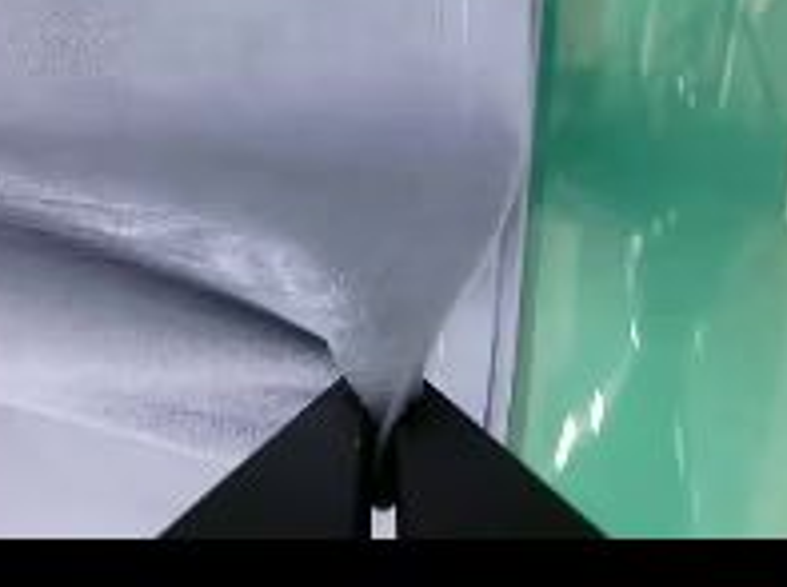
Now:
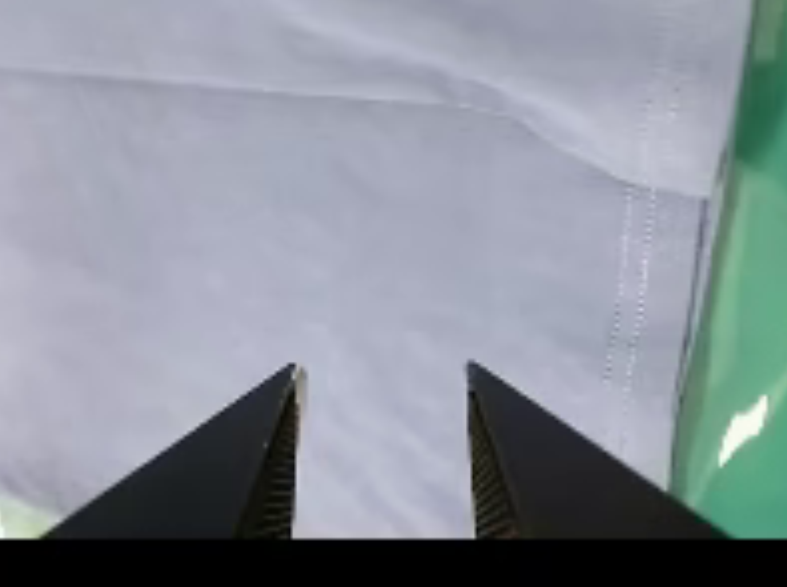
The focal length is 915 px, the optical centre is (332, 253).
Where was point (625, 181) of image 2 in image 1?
hidden
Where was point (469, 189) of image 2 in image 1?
hidden
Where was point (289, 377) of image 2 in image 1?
on the gripper
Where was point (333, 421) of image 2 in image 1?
out of view
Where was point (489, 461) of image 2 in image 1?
on the gripper
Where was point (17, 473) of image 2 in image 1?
out of view
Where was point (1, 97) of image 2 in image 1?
out of view
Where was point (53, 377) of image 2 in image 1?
out of view
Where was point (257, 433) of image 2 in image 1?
on the gripper
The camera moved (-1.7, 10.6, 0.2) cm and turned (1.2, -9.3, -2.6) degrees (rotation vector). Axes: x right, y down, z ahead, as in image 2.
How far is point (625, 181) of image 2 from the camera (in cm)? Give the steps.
Match in image 1: hidden, so can't triangulate
Estimated depth ~ 28.7 cm
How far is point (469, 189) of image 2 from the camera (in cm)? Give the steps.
Match in image 1: hidden, so can't triangulate
Estimated depth ~ 30.9 cm
